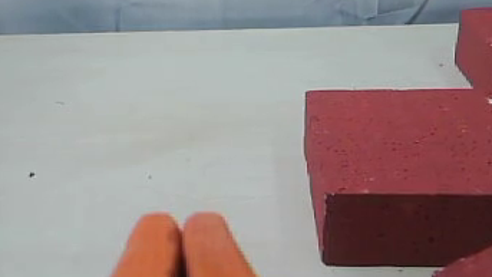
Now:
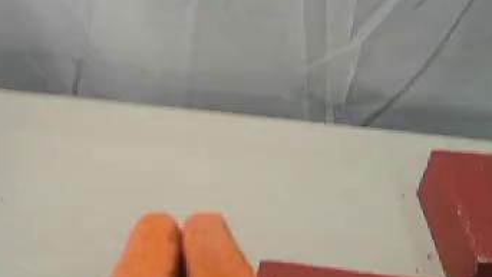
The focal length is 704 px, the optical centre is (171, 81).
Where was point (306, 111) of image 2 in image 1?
[340, 23]
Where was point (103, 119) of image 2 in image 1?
[145, 44]
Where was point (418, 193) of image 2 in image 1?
[455, 60]
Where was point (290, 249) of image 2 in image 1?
hidden
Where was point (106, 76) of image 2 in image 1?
[144, 17]
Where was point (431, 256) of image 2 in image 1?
hidden
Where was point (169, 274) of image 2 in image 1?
on the gripper
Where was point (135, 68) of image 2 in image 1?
[170, 4]
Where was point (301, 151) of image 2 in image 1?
[337, 45]
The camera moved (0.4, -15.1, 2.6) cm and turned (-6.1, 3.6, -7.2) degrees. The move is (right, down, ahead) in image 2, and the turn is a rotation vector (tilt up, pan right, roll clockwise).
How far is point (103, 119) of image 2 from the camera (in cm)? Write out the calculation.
In image 1: (145, 44)
Lens distortion: small
Corrected for the turn = (145, 44) rotated by (6.1, -3.6, 7.2) degrees = (110, -38)
Disparity in y = -38 − 119 = -157 px
Pixels from centre = -38 − 81 = -119 px
Depth = (focal length × move down − pixels from centre × move ahead) / disparity = (704 × (-15.1) − (-119) × 2.6) / (-157) = (-10630.4 − (-309.4)) / (-157) = -10321 / (-157) = 65.7 cm
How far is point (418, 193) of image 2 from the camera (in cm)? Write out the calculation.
In image 1: (455, 60)
Lens distortion: small
Corrected for the turn = (455, 60) rotated by (6.1, -3.6, 7.2) degrees = (411, 19)
Disparity in y = 19 − 193 = -174 px
Pixels from centre = 19 − 81 = -62 px
Depth = (focal length × move down − pixels from centre × move ahead) / disparity = (704 × (-15.1) − (-62) × 2.6) / (-174) = (-10630.4 − (-161.2)) / (-174) = -10469.2 / (-174) = 60.2 cm
